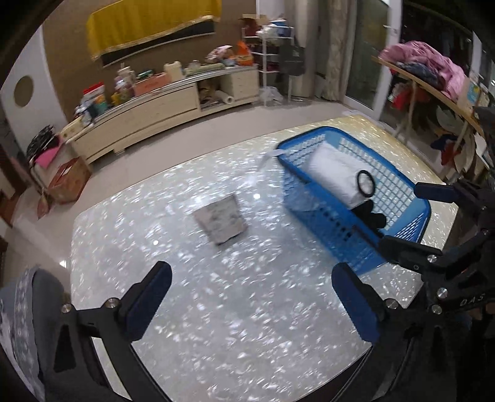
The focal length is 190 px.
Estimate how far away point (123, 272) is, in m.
0.30
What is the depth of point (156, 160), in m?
1.23
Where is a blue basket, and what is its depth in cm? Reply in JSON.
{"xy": [337, 244], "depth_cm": 28.3}
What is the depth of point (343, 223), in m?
0.23
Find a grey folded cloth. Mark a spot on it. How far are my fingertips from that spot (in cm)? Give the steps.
Where the fingertips would meet: at (250, 256), depth ~ 13.1 cm
Grey folded cloth: at (220, 219), depth ~ 36.7 cm
Ahead = object depth - fingertip depth = 36.7 - 13.1 = 23.6 cm
Right of the fingertips ~ -5.8 cm
Down from the fingertips ~ -1.1 cm
Distance = sqrt(ahead**2 + right**2 + down**2) = sqrt(23.6**2 + (-5.8)**2 + (-1.1)**2) = 24.3 cm
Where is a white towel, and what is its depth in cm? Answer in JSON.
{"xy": [336, 177], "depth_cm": 28.8}
